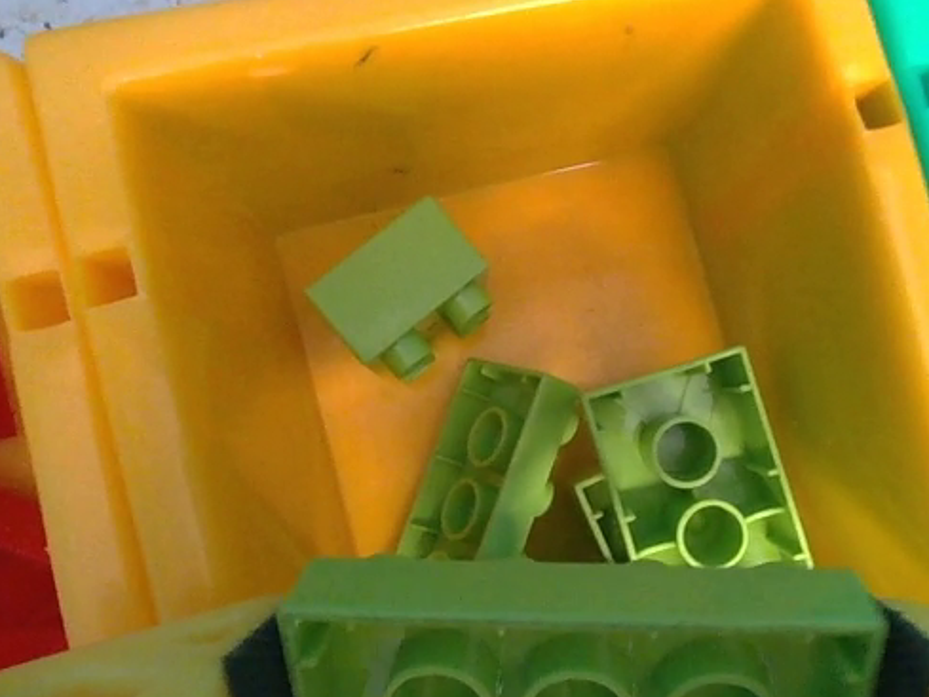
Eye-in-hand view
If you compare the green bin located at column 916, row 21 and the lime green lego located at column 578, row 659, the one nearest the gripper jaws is the lime green lego.
